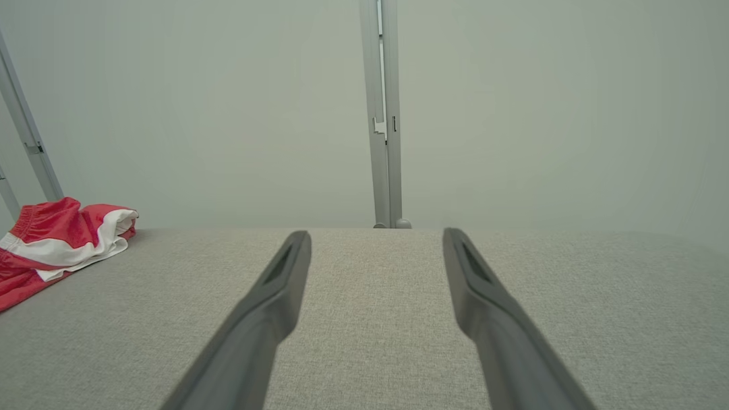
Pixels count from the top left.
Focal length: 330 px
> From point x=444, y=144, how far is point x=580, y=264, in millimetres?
449 mm
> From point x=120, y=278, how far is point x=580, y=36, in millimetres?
900 mm
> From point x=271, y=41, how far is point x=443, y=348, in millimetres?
741 mm
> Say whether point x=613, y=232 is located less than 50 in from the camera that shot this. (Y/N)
Y
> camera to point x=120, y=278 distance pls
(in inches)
17.3 in
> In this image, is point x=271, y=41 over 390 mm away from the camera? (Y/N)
Y
